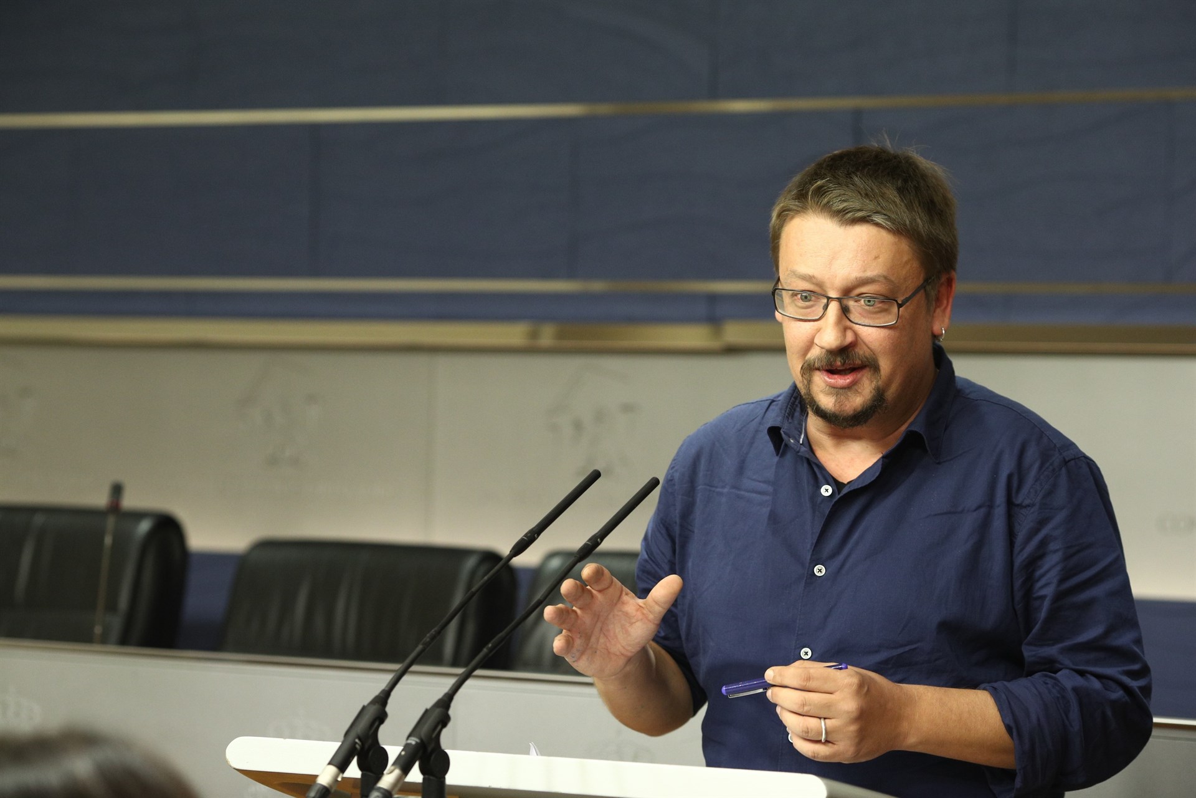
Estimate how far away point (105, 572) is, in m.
6.598
